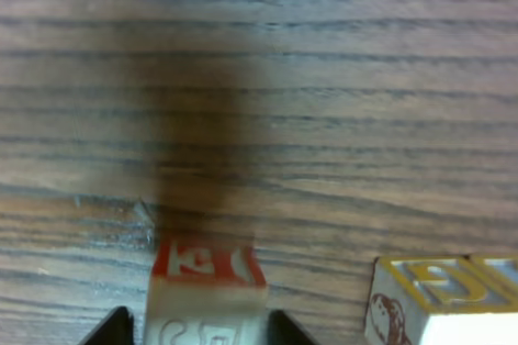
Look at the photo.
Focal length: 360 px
### Distance and direction, both horizontal and vertical, from the gripper's aim to the cream cube near (448, 320)?
[A] 62 mm left and 4 mm up [B] 62 mm right and 4 mm up
B

### Report the depth value at the cream cube near (448, 320).
[A] 92 mm [B] 49 mm
A

